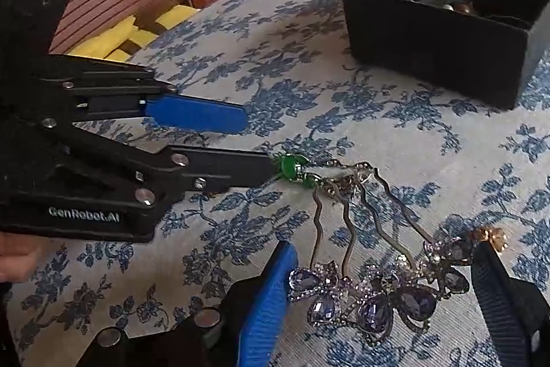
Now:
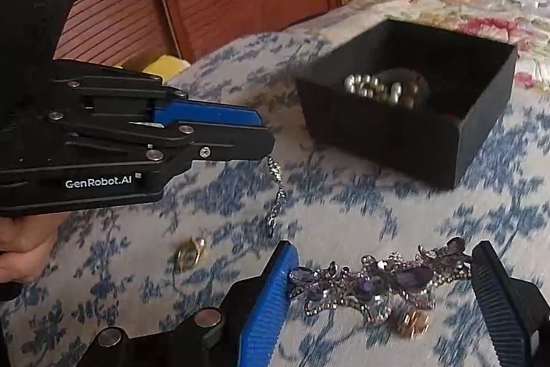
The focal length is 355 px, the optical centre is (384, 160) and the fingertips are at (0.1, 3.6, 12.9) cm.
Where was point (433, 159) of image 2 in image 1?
[493, 73]
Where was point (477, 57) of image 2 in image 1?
out of view
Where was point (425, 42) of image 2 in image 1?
out of view
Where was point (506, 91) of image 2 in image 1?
out of view
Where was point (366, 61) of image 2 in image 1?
out of view
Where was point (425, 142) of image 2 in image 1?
[486, 52]
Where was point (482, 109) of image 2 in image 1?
[540, 28]
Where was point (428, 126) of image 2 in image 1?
[492, 33]
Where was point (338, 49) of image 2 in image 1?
out of view
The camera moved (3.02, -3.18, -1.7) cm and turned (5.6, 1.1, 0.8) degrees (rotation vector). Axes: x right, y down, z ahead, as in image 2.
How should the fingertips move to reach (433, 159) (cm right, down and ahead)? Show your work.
In image 1: (493, 73)
Lens distortion: too large to triangulate
Estimated depth ≈ 21.7 cm
Right of the camera = (x - centre x) × depth / focal length = (433 - 384) × 21.7 / 355 = 3.0 cm
Down from the camera = (y - centre y) × depth / focal length = (159 - 160) × 21.7 / 355 = -0.1 cm
Offset = (right, down, depth) - fingertips = (3.0, -0.1, 21.7) - (0.1, 3.6, 12.9) = (2.9, -3.7, 8.8) cm
Between the fingers? no
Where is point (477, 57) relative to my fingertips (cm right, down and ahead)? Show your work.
In image 1: out of view, so can't triangulate
Estimated depth ≈ 28.5 cm
Right of the camera ≈ 7.9 cm
Down from the camera ≈ -8.8 cm
Offset = (right, down, depth) - fingertips = (7.9, -8.8, 28.5) - (0.1, 3.6, 12.9) = (7.8, -12.4, 15.6) cm
Between the fingers? no
